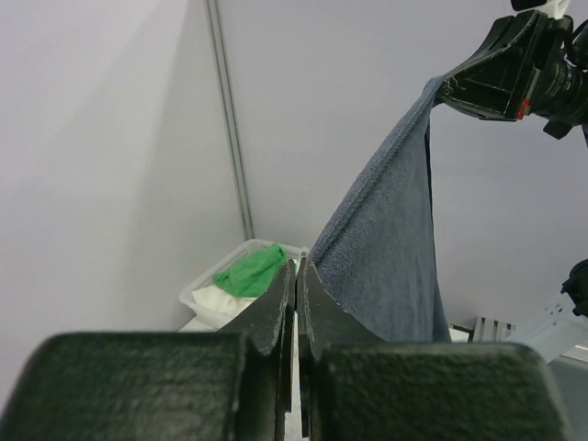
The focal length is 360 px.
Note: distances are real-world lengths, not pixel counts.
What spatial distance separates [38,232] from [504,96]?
0.772m

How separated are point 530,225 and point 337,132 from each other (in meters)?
0.495

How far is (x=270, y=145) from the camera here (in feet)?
3.409

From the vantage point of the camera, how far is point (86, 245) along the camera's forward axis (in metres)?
0.750

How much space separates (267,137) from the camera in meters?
1.031

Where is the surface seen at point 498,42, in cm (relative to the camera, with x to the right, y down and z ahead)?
(20.2, -18.2, 36.1)

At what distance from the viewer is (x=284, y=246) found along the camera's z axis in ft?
3.779

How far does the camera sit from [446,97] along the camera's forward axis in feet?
1.154

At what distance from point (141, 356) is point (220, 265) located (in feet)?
3.615

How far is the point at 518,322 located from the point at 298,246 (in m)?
0.640

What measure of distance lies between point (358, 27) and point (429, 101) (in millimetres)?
567

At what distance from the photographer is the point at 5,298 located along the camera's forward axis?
0.634 m

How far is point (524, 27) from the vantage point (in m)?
0.341

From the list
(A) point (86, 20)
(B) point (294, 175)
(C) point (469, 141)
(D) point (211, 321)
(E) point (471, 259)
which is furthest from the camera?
(B) point (294, 175)

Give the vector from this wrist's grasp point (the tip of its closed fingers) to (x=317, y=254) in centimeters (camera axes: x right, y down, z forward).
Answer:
(1.0, -0.4, 1.5)

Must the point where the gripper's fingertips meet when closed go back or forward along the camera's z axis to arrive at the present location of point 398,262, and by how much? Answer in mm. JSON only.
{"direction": "forward", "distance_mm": 79}

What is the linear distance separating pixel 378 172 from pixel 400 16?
2.182 ft

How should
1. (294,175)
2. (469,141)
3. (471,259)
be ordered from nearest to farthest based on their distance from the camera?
(469,141) → (471,259) → (294,175)

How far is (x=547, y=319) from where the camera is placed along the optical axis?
56.0 centimetres

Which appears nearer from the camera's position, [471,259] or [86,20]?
[86,20]

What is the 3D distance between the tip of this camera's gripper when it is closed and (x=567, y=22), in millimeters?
373

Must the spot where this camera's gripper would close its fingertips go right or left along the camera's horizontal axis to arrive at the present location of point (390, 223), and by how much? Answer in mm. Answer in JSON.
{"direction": "right", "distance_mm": 58}

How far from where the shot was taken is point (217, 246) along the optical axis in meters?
1.118

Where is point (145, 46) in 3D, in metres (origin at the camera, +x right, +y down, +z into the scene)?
(-0.341, -0.389, 0.791)

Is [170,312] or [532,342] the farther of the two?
[170,312]

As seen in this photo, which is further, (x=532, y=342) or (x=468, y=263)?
(x=468, y=263)

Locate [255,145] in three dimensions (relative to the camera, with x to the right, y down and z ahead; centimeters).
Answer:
(-12.8, -22.5, 106.5)
